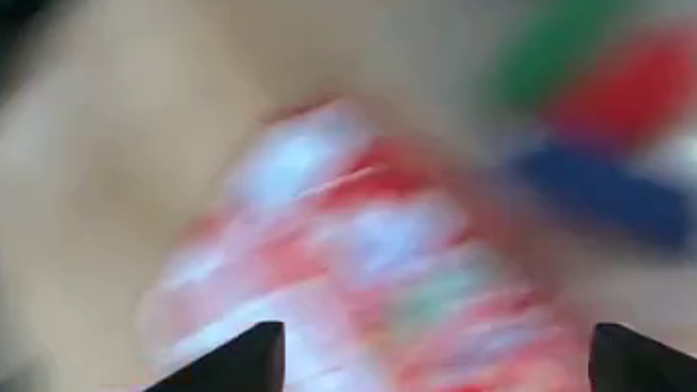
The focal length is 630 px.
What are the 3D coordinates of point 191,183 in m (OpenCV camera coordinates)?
(-0.111, -0.008, 0.455)

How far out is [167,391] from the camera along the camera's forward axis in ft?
0.25

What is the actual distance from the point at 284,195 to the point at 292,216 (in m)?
0.01

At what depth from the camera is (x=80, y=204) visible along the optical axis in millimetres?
509

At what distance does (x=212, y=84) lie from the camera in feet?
1.51

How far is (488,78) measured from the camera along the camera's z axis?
358 millimetres

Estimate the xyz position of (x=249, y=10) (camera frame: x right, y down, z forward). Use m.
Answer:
(-0.069, -0.129, 0.456)

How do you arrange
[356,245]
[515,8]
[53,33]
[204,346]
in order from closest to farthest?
[356,245], [204,346], [515,8], [53,33]

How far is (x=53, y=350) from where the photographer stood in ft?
1.63

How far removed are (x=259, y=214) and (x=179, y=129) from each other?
0.18 meters

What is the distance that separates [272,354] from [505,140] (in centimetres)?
27.6

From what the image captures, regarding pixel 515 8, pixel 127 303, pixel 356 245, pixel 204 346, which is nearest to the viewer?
pixel 356 245

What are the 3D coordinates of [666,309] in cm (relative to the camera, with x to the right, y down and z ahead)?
(15.3, 5.4, 29.1)

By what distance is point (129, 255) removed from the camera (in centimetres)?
47.4

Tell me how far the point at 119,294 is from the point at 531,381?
0.33m

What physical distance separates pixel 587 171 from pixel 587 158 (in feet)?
0.05

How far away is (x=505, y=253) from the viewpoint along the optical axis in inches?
13.19

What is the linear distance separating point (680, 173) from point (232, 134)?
283 millimetres

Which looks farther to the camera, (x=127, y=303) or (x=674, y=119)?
(x=127, y=303)

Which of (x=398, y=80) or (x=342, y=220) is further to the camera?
(x=398, y=80)

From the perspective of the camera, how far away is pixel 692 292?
0.29m

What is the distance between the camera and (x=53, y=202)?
0.53m

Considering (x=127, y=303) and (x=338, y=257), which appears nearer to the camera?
(x=338, y=257)
